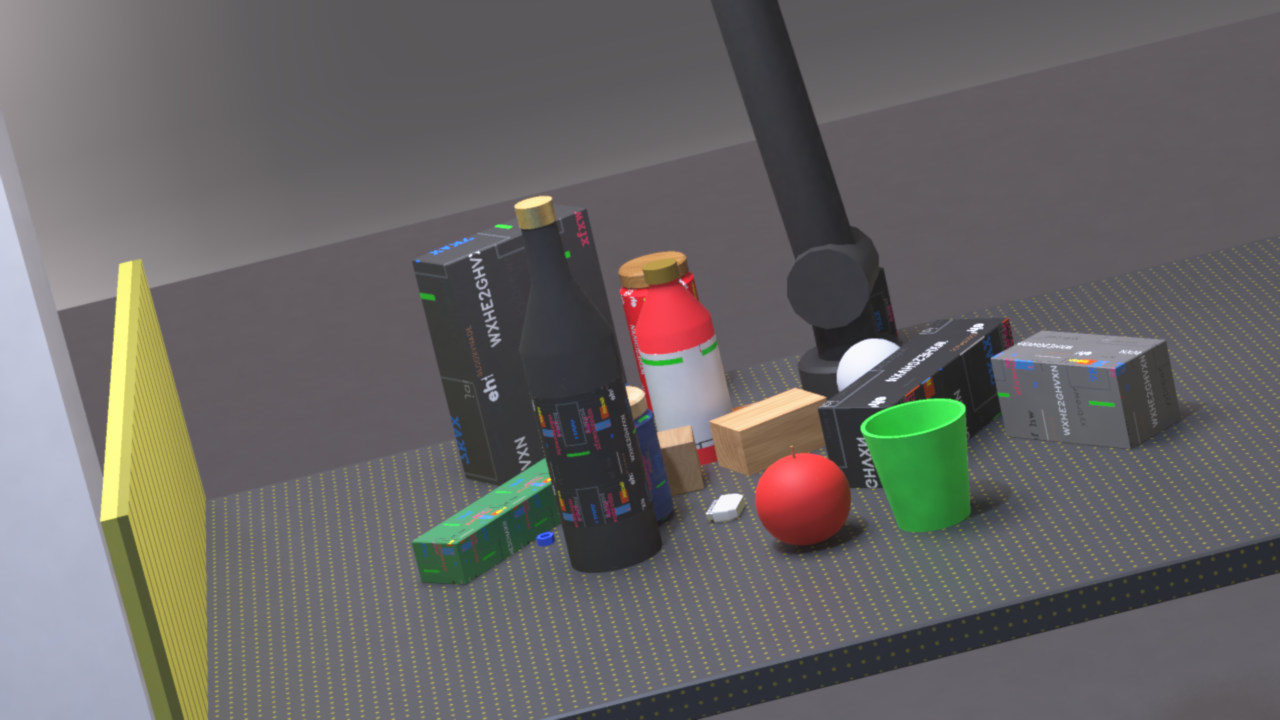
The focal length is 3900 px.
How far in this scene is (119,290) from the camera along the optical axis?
3.402 metres

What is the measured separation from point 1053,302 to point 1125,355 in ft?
1.400

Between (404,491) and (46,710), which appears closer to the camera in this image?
(404,491)

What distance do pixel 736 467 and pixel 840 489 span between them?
0.247 metres

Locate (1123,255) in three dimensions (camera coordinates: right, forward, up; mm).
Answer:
(807, 6516, 174)

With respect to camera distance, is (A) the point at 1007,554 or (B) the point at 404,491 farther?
(B) the point at 404,491

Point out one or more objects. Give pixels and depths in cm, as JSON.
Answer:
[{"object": "block", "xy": [768, 431], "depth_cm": 327.7}, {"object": "box", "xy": [1086, 389], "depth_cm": 313.6}]

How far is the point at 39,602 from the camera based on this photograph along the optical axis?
4320 millimetres

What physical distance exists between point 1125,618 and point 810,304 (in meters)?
1.704

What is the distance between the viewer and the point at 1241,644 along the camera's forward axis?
4.811m

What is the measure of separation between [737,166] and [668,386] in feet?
14.417

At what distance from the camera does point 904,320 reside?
643.9 cm

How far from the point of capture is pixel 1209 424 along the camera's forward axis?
123.65 inches

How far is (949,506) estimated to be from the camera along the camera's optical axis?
9.981ft

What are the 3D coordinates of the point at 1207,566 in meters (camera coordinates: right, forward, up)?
(0.418, 2.874, -0.152)

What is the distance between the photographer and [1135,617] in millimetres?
4972

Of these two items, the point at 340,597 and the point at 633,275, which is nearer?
the point at 340,597

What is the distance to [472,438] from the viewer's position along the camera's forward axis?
3.407 metres
